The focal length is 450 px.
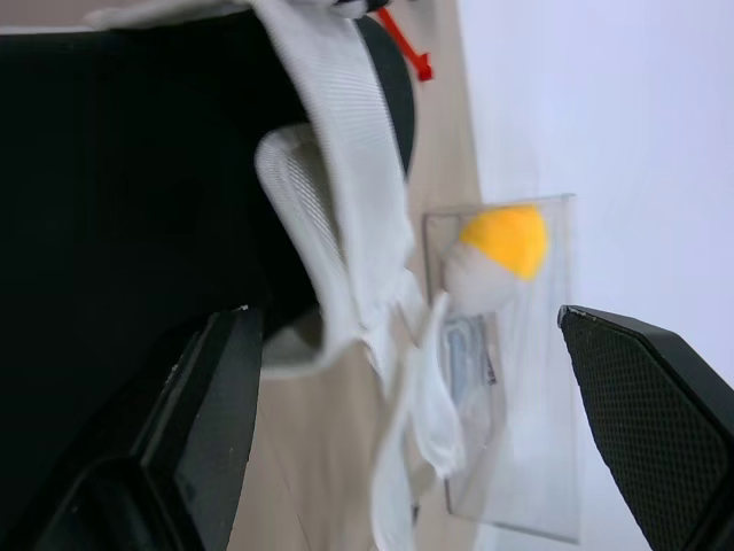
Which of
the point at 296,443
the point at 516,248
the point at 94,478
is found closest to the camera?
the point at 94,478

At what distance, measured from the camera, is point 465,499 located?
15.20 inches

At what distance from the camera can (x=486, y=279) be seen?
326mm

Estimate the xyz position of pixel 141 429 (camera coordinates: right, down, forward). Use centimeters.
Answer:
(-2.9, 1.9, 5.6)

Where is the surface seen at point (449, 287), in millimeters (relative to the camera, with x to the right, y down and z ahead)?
(60, 7, 338)

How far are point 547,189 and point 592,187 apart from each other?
0.144 ft

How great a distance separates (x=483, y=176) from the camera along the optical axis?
50.7 cm

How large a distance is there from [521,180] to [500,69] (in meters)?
0.118

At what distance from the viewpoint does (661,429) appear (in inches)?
2.68

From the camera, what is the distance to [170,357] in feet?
0.222

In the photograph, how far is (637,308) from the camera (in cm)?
47.6

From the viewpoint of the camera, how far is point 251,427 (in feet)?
0.283

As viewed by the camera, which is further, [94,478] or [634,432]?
[634,432]

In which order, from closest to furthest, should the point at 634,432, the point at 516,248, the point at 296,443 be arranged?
1. the point at 634,432
2. the point at 296,443
3. the point at 516,248

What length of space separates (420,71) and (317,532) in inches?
11.89

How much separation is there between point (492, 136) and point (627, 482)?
0.464 metres

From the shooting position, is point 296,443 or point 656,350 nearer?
point 656,350

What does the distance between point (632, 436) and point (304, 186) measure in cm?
7.7

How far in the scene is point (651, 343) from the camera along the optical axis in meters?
0.071

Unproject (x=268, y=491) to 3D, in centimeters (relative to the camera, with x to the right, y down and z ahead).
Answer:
(-4.1, 8.7, 18.1)

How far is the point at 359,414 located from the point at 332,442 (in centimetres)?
2.7

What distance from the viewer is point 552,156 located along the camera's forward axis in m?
0.470
